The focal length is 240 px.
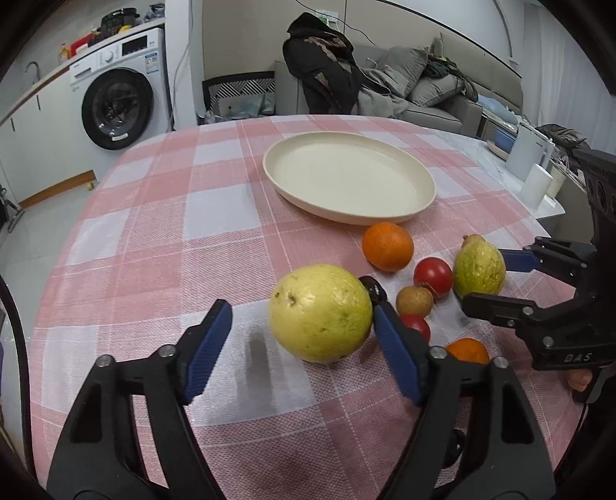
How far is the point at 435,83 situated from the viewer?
1207 mm

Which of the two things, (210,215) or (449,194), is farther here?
(449,194)

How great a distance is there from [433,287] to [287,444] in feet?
0.45

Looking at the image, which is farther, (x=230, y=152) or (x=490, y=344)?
(x=230, y=152)

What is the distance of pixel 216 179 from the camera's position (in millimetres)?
265

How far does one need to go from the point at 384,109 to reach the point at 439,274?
48.36 inches

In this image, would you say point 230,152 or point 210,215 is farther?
point 230,152

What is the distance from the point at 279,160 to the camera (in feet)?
0.90

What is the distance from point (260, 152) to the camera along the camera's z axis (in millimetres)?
320

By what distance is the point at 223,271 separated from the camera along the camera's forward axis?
172mm

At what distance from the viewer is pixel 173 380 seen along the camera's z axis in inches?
2.35

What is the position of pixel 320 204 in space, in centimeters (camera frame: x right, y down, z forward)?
(1.8, -3.6, 22.9)

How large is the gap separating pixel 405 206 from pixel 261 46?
71.35 inches

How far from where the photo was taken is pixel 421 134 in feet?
1.51

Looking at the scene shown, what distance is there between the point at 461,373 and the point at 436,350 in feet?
0.05

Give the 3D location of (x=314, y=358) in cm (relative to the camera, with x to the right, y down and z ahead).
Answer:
(0.6, 5.6, 10.3)

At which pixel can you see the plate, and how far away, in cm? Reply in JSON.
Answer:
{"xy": [349, 181], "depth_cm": 26.5}

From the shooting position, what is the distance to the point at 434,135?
47.1 centimetres
